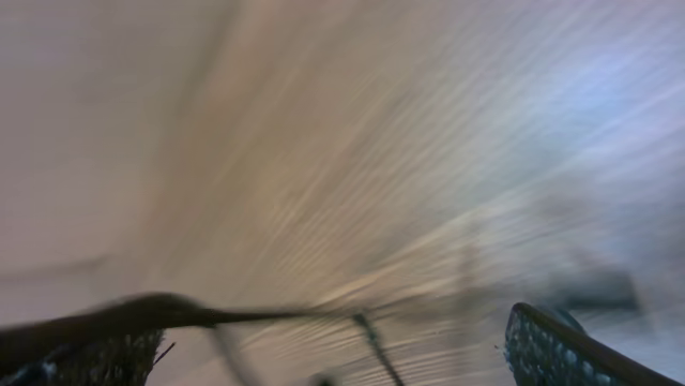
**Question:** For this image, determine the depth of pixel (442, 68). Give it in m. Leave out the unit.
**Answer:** 0.269

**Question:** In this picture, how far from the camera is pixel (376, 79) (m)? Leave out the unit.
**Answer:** 0.307

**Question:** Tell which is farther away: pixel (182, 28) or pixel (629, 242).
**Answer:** pixel (182, 28)

